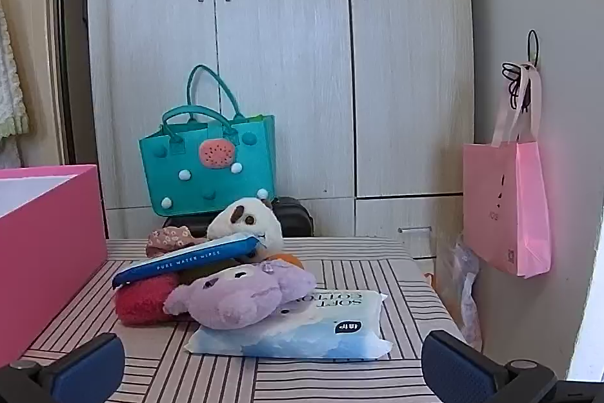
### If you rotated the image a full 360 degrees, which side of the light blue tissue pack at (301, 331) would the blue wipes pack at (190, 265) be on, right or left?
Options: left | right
left

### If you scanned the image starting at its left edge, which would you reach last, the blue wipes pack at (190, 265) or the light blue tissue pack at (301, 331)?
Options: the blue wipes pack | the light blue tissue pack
the light blue tissue pack

